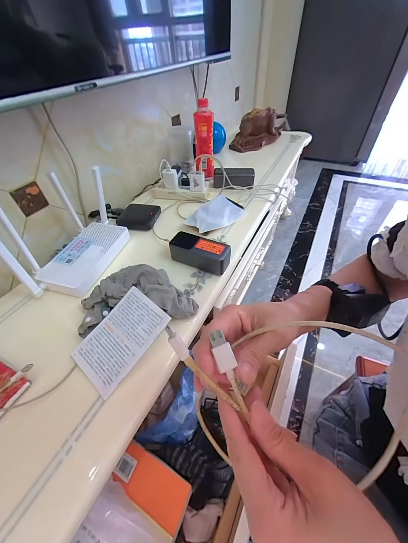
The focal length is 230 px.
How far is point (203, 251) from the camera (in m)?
0.482
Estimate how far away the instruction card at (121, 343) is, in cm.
37.4
